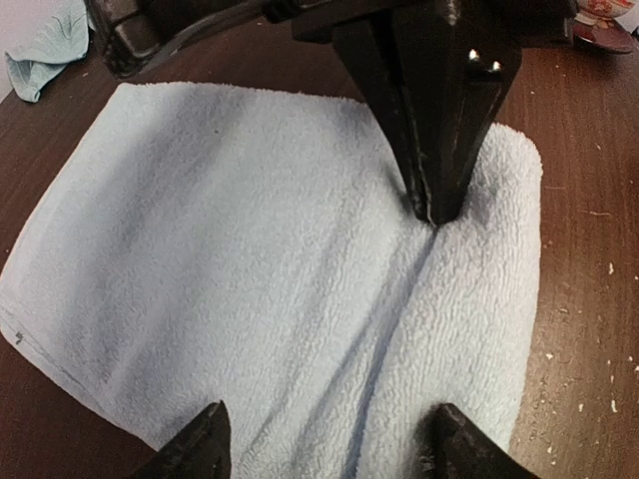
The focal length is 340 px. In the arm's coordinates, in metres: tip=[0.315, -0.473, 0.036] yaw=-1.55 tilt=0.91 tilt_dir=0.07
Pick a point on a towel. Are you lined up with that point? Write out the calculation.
Towel: at (225, 246)
Spot straight below the gripper: (333, 422)
Gap right in the picture ≈ -0.044 m
Gap up in the picture ≈ 0.064 m
Picture right, in the arm's axes = (cos(yaw), sin(yaw)) = (cos(-1.55), sin(-1.55)) = (0.021, -1.000)
Picture up, in the arm's axes = (-sin(yaw), cos(yaw)) = (1.000, 0.021)
Move = gap right * picture right + gap up * picture up = -0.044 * (0.021, -1.000) + 0.064 * (1.000, 0.021) = (0.063, 0.045) m
New position = tip + move = (0.315, -0.473) + (0.063, 0.045) = (0.378, -0.428) m
Length of the move = sqrt(0.063^2 + 0.045^2) = 0.077 m
Lined up (within 0.02 m)? 0.077 >= 0.02, so no
